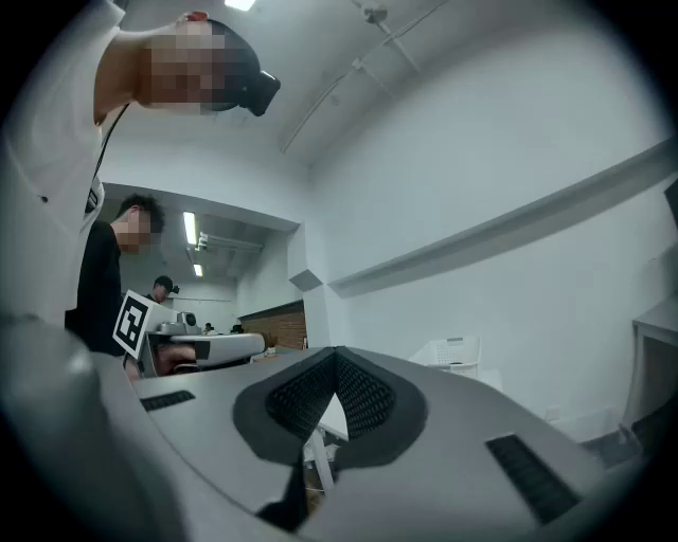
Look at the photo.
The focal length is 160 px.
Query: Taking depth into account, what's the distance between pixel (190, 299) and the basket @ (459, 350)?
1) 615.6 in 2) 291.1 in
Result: 2)
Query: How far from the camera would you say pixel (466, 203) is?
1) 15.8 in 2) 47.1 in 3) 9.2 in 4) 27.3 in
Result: 4)
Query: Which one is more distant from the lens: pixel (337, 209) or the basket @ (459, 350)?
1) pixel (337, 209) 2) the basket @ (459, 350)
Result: 1)
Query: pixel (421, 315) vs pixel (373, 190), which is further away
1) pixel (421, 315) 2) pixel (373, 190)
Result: 2)
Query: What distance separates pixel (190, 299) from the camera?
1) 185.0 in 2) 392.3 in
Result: 1)
